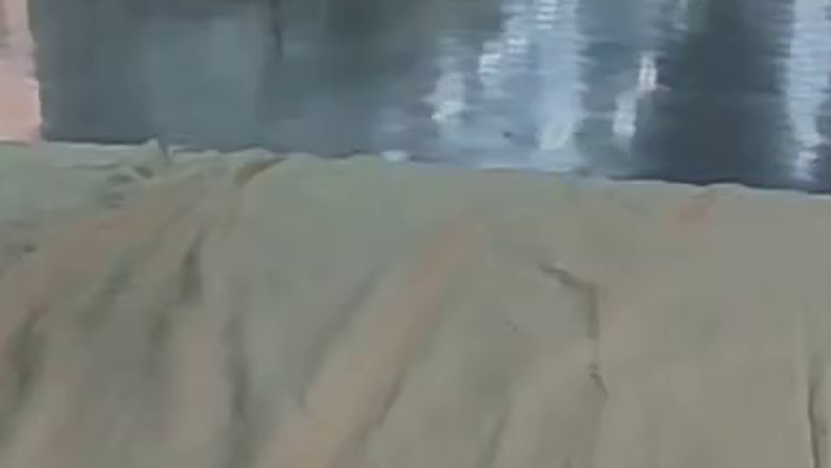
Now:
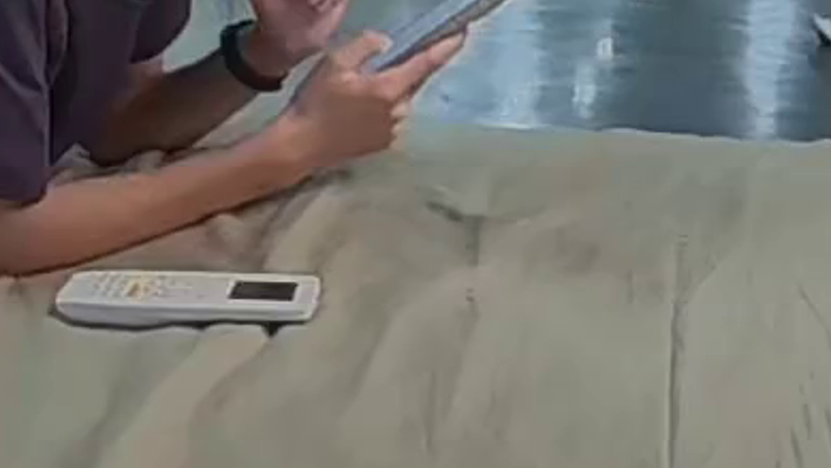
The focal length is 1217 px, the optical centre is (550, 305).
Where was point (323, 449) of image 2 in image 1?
out of view
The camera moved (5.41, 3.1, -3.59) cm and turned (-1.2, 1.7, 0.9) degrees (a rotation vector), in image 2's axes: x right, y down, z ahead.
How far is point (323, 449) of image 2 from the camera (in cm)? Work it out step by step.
Match in image 1: out of view, so can't triangulate
Depth by eye ≈ 57.2 cm
